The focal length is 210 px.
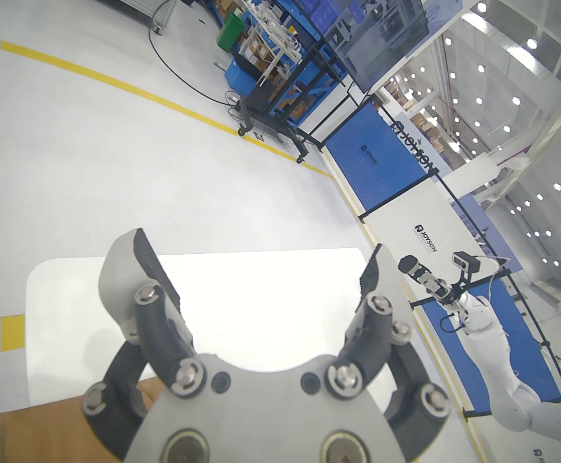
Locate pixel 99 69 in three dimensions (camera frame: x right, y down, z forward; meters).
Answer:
(-1.120, -1.100, 1.277)

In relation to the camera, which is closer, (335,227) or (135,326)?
(135,326)

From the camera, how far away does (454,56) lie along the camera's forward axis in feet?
12.222

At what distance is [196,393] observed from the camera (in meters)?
0.054

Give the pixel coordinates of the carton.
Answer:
(52, 420)

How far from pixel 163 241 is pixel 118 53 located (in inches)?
65.08

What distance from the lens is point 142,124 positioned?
51.17 inches

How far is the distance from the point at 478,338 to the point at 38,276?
93.8cm

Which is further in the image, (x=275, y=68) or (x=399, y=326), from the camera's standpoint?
(x=275, y=68)

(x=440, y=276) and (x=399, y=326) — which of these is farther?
(x=440, y=276)

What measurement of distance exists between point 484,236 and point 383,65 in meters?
2.271

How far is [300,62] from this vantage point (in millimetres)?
2096

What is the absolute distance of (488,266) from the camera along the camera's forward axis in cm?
224.7

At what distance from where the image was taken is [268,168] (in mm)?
2126

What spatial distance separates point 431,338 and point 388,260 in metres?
3.592

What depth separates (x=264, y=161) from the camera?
84.39 inches

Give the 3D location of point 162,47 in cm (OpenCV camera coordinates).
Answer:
(-106.5, -189.6, 198.4)

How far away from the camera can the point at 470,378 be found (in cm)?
238.1
